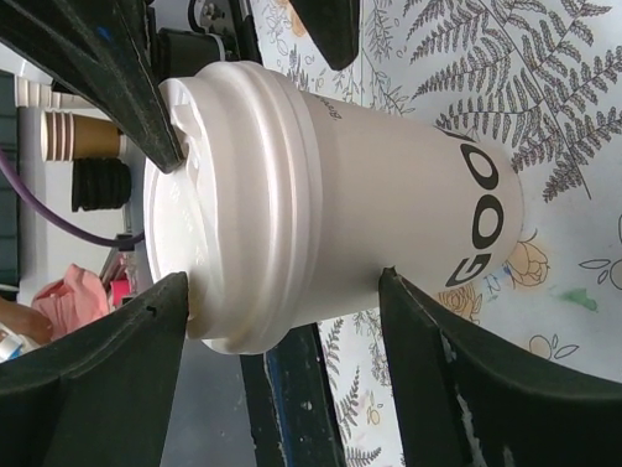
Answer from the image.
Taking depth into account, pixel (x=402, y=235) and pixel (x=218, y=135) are 61 millimetres apart.
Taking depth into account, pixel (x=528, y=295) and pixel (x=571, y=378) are 122 millimetres apart.
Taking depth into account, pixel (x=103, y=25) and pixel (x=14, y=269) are 2249 millimetres apart.
